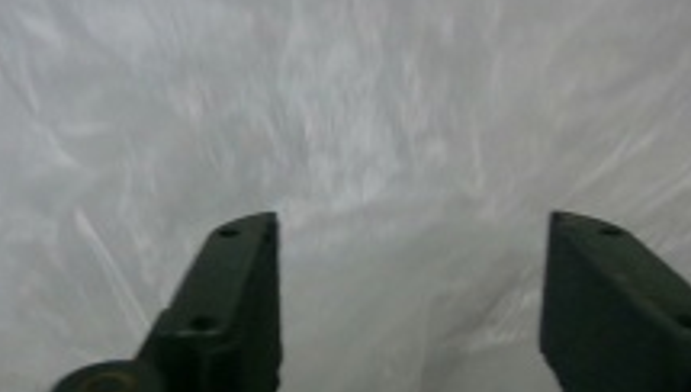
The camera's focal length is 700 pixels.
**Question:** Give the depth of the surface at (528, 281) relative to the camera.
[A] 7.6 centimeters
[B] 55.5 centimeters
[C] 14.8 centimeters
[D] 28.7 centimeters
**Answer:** C

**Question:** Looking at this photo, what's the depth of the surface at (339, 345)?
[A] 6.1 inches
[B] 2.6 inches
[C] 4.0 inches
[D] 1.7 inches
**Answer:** A

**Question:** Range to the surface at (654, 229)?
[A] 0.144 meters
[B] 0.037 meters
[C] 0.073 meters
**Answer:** A

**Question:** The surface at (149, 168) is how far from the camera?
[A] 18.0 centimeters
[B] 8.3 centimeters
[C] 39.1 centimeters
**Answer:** A

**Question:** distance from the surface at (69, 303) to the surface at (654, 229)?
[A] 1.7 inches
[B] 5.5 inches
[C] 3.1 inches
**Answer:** B

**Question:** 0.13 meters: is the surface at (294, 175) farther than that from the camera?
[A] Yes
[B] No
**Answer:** A

